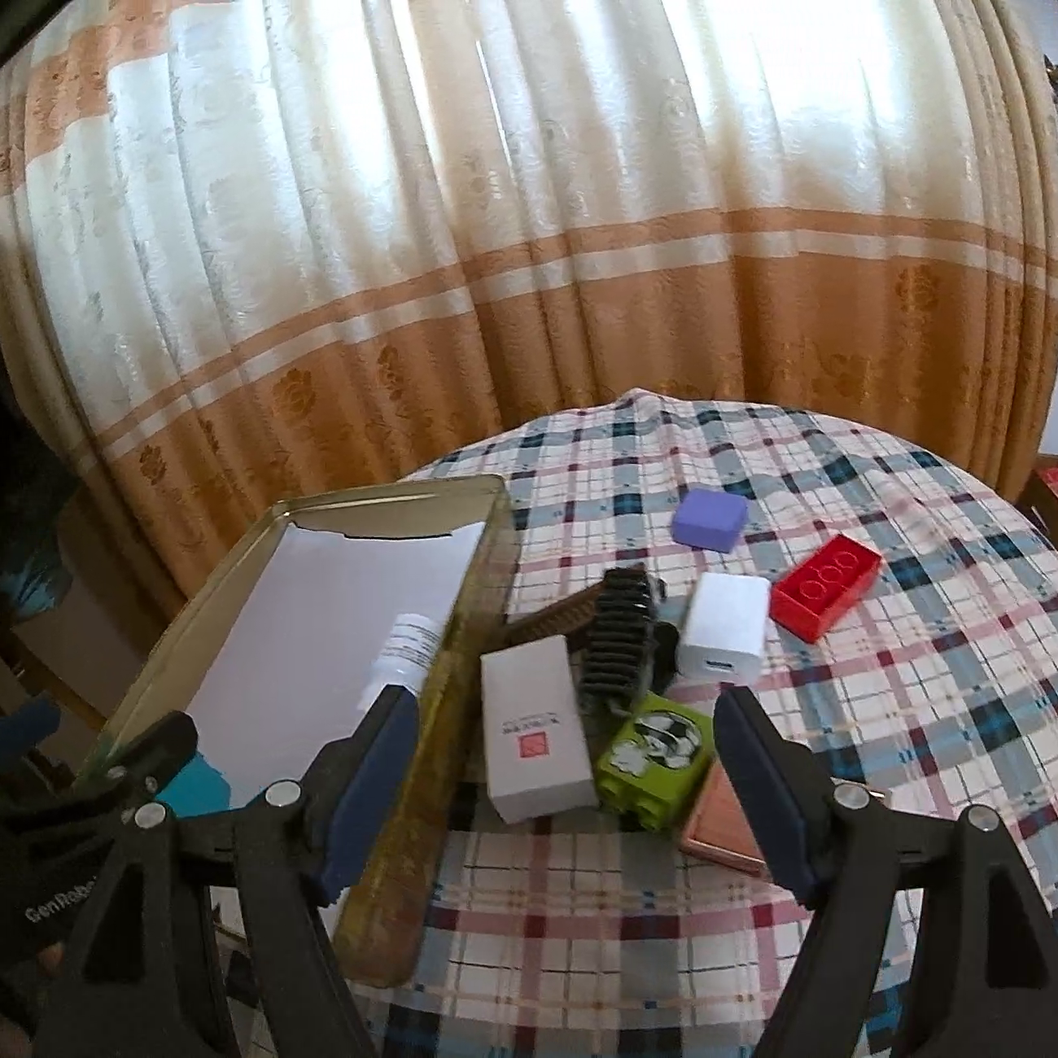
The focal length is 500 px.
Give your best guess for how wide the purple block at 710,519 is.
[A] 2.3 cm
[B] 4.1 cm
[B] 4.1 cm
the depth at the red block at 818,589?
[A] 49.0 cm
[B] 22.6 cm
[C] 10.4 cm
[B] 22.6 cm
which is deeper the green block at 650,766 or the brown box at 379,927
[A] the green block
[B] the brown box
[A] the green block
